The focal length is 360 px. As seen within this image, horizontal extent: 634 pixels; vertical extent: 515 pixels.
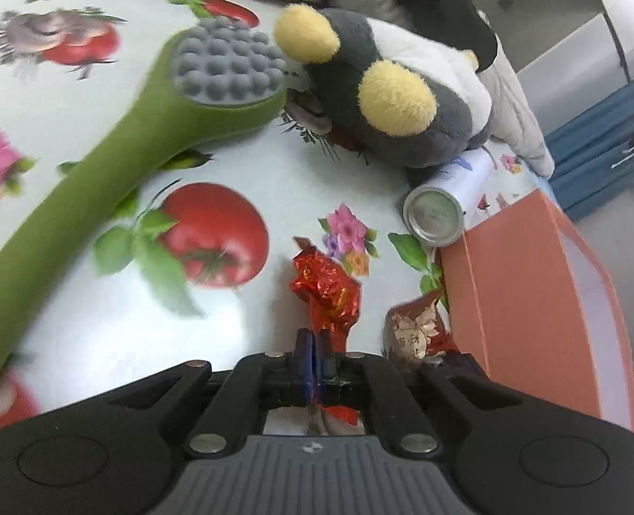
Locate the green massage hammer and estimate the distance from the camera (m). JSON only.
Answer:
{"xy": [133, 136], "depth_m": 0.164}

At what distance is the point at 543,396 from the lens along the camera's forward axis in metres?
0.209

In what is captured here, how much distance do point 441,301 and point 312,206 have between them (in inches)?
5.99

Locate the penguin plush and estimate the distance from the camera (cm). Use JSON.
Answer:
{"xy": [391, 94], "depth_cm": 21.7}

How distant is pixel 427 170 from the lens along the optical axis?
0.327 meters

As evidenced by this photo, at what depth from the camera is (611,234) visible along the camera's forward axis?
5.776 ft

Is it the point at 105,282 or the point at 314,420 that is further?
the point at 314,420

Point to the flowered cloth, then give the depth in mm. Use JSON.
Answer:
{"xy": [77, 71], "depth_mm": 178}

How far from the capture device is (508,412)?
62 mm

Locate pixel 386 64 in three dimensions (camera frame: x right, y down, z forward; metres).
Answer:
(0.048, -0.133, 0.218)

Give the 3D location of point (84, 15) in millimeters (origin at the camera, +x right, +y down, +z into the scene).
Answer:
(-188, -196, 191)

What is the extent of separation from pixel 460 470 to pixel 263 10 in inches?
17.55

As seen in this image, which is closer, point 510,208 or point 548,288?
point 548,288

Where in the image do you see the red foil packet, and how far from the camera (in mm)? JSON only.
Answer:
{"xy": [327, 285], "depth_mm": 171}

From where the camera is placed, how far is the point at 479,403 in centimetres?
7.8

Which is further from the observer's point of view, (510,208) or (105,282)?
(510,208)

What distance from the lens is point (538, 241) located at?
254 mm

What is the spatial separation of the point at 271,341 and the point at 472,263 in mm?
207

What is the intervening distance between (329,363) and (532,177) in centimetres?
88.6

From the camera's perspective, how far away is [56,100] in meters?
0.163

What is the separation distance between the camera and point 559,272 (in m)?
0.229
